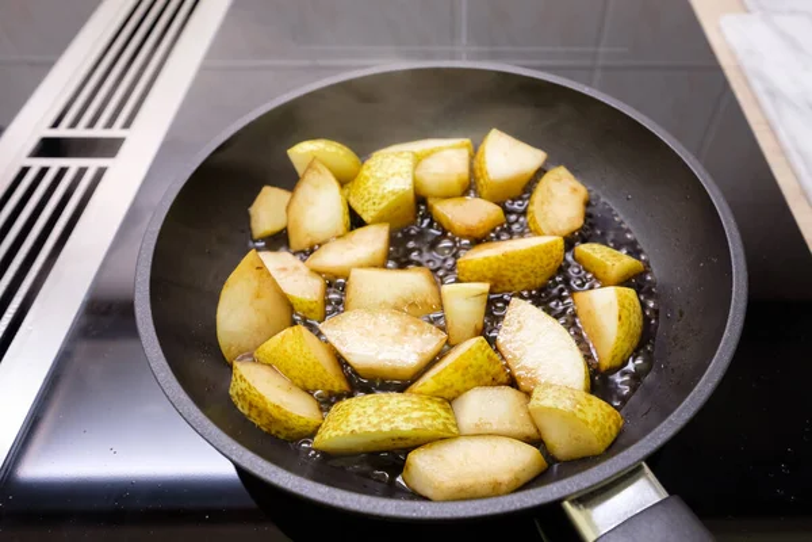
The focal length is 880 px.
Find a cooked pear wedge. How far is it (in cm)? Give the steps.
Position in the image: (385, 423)
Opposite edges: (316, 435), (452, 415)
Span in pixels = √((452 − 316)² + (435 − 415)²) = 137 px
Physical span ≈ 6.1 cm
Depth = focal length × physical span ÷ span in pixels = 880 × 6.1 ÷ 137 = 39.2 cm
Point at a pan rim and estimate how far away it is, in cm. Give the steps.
Position in the image: (454, 506)
Opposite edges: (145, 343), (740, 332)
Span in pixels = √((740 − 145)² + (343 − 332)²) = 595 px
Physical span ≈ 23.8 cm
Depth = focal length × physical span ÷ span in pixels = 880 × 23.8 ÷ 595 = 35.2 cm
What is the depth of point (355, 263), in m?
0.48
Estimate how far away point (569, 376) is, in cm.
42.1
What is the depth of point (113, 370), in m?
0.46
